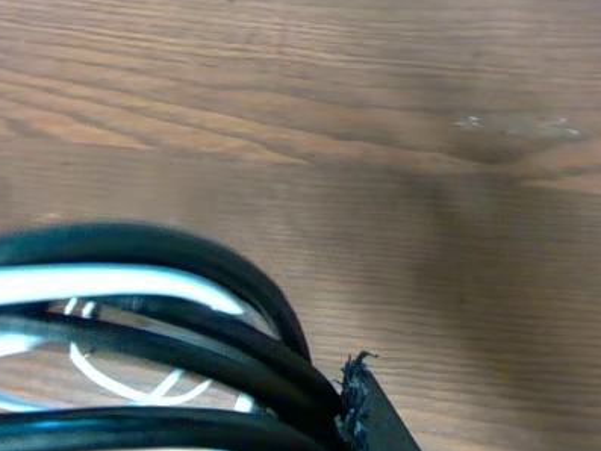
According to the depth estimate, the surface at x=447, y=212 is 31.1 centimetres from the camera.
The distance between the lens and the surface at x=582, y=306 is 29.1 centimetres.
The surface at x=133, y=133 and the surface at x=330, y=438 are 29.8 centimetres apart.
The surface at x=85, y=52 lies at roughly 35.3 centimetres from the camera.
